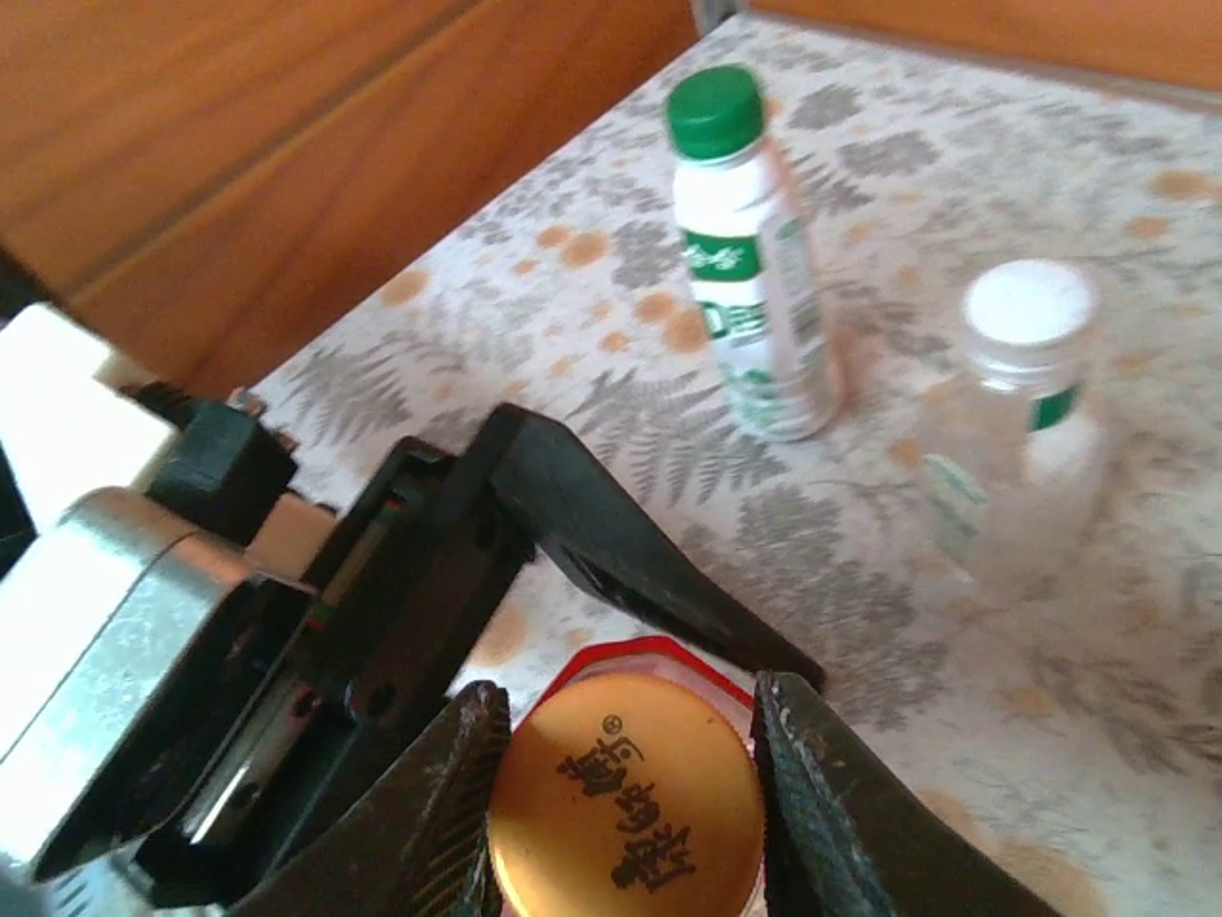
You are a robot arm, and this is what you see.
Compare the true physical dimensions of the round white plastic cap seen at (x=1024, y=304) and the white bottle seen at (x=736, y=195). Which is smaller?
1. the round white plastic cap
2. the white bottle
1
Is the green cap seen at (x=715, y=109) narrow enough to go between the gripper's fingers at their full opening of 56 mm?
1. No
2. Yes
2
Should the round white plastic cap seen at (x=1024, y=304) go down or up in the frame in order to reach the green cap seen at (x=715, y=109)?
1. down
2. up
2
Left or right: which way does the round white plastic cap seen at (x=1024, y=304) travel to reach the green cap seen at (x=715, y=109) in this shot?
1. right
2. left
2
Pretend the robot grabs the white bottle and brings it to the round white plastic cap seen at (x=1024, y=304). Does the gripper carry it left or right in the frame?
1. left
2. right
2
